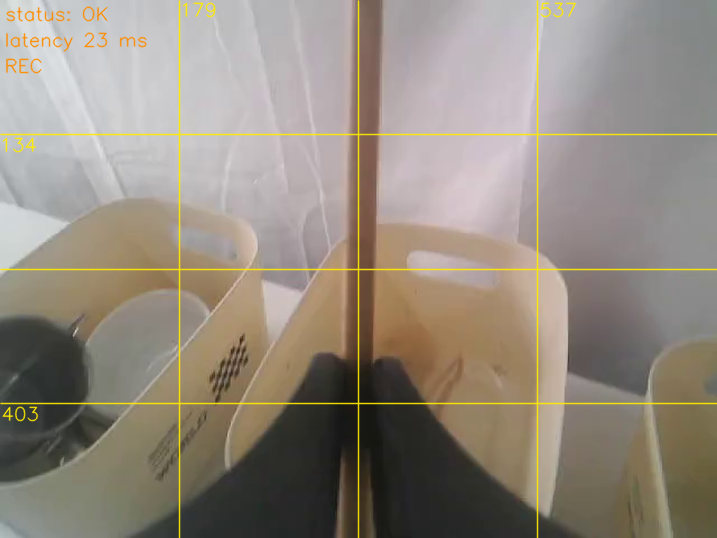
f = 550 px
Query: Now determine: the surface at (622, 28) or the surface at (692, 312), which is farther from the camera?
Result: The surface at (692, 312)
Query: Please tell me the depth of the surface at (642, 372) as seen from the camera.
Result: 0.547 m
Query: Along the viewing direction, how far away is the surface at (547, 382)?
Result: 0.402 m
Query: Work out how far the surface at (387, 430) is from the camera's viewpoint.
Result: 0.079 m
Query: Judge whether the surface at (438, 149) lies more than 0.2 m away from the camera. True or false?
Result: True
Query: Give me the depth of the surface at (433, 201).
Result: 0.538 m
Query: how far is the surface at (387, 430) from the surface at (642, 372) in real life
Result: 0.552 m
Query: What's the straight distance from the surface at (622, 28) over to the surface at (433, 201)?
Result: 0.219 m
